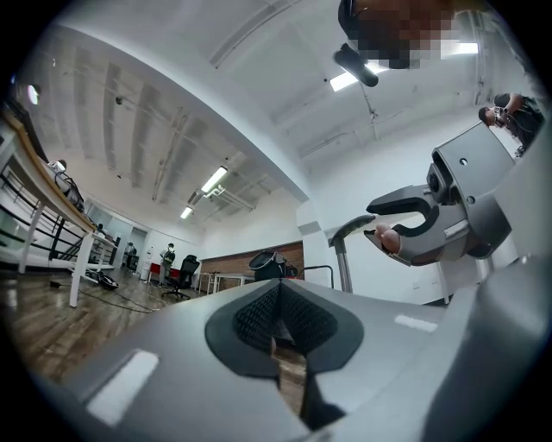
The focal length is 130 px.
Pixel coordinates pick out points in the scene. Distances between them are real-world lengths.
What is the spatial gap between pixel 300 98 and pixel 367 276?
11.76m

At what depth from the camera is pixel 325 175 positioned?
10.00 m

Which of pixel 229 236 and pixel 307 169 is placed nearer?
pixel 307 169

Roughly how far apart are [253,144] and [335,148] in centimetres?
717.9

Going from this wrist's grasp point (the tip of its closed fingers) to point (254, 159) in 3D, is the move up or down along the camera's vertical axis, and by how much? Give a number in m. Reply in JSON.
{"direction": "up", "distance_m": 3.210}

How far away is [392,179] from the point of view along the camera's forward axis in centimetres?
664.5

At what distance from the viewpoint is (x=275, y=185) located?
535.44 inches

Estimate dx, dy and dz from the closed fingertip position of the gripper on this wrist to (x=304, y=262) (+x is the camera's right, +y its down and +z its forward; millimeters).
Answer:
(1516, 2979, 8486)

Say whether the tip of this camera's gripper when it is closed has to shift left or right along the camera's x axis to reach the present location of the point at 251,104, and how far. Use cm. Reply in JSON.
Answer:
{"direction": "left", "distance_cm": 194.7}

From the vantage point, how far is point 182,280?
31.112 feet

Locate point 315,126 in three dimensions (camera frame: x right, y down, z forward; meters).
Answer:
(2.487, -6.798, 8.423)

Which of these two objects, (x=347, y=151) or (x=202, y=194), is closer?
(x=347, y=151)

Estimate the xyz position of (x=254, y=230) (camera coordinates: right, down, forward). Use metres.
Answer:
(-2.940, 1.403, 13.621)

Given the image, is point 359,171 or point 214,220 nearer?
point 359,171

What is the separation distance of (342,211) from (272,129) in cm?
733.3

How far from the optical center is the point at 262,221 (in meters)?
13.34

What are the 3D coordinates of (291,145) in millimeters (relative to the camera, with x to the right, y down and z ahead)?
(755, -5863, 9789)

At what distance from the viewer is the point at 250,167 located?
38.993 ft

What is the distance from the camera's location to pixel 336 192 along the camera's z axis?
886.8 cm

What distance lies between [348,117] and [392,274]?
1050.1 centimetres

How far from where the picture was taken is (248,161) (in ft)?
37.22

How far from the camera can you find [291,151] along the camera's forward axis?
31.349 feet

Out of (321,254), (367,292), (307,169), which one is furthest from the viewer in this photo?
(307,169)

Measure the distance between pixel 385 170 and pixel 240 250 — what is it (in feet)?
49.01

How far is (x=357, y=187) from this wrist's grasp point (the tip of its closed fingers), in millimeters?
9603

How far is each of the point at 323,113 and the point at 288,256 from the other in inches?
435.02

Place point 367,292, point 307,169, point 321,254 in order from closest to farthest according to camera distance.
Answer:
point 367,292, point 321,254, point 307,169
